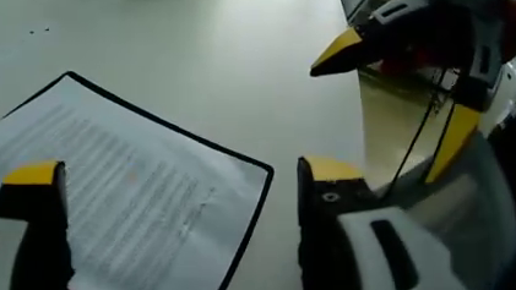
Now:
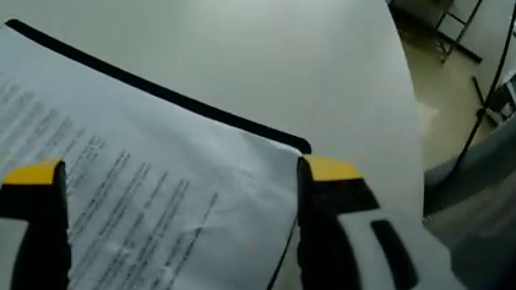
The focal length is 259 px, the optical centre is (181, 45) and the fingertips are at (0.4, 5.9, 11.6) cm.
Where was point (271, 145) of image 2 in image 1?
[249, 167]
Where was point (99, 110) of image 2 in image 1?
[144, 138]
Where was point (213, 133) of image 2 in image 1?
[214, 157]
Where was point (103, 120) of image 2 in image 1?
[147, 144]
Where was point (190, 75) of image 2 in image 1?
[199, 122]
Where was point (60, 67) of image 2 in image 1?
[113, 109]
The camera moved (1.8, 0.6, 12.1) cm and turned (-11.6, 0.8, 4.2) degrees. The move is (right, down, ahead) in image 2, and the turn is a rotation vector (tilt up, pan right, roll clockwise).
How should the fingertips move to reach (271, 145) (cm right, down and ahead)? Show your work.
Same point in image 1: (249, 167)
Lens distortion: too large to triangulate
Depth: about 15.2 cm
Right of the camera: about 5.8 cm
Down from the camera: about 6.5 cm
Offset = (right, down, depth) - fingertips = (5.8, 6.5, 15.2) - (0.4, 5.9, 11.6) = (5.4, 0.6, 3.6) cm
Between the fingers? no
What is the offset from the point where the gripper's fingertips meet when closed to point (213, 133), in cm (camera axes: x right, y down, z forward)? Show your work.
Same point in image 1: (214, 157)
Lens distortion: too large to triangulate
Depth: about 15.5 cm
Right of the camera: about 2.0 cm
Down from the camera: about 5.6 cm
Offset = (right, down, depth) - fingertips = (2.0, 5.6, 15.5) - (0.4, 5.9, 11.6) = (1.6, -0.3, 3.9) cm
Between the fingers? no
